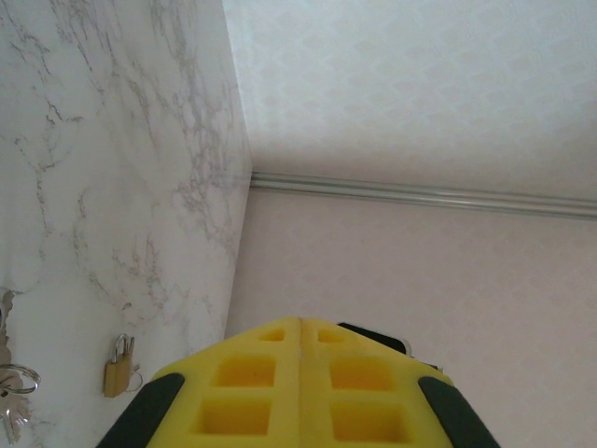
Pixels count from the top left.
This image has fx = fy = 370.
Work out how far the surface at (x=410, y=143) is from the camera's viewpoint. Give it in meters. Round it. It's roughly 0.69 meters from the lens.
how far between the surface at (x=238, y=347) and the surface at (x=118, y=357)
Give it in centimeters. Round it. roughly 25 centimeters
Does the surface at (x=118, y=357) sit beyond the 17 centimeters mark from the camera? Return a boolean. true
